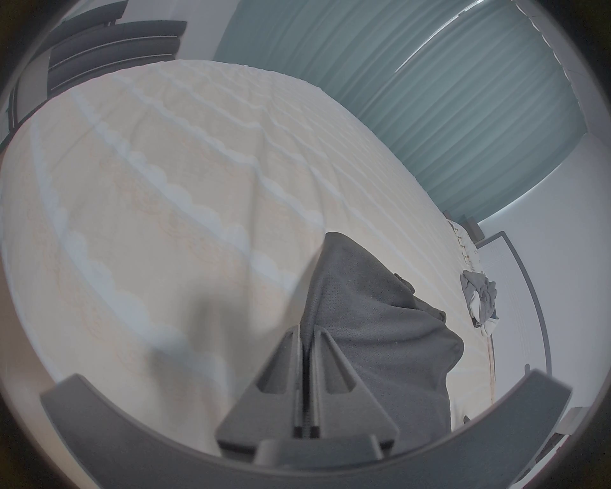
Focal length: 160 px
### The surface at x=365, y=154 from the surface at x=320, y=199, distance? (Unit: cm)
Around 36.8 cm

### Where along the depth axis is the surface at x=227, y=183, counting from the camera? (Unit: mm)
Around 125 mm

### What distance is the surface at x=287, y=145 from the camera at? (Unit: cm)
Around 21.2 cm

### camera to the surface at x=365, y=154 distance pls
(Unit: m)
Around 0.443 m

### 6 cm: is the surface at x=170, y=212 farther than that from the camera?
Yep

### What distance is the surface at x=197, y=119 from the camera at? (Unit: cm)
Around 13.7 cm

